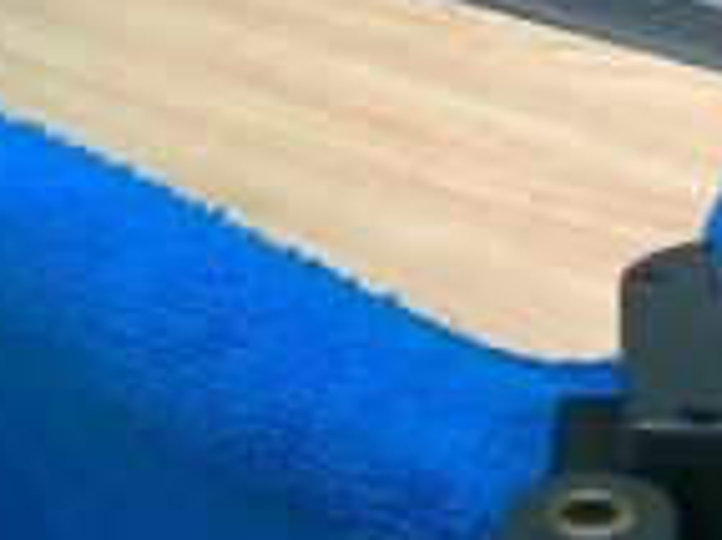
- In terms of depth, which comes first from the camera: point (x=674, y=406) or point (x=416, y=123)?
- point (x=674, y=406)
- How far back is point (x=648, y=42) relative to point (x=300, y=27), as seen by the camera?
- 107.3 cm
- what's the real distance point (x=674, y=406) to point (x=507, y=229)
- 30.7 cm
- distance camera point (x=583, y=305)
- 34.6 cm
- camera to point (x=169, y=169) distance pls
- 43.7 cm
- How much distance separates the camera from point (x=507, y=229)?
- 38.2 cm
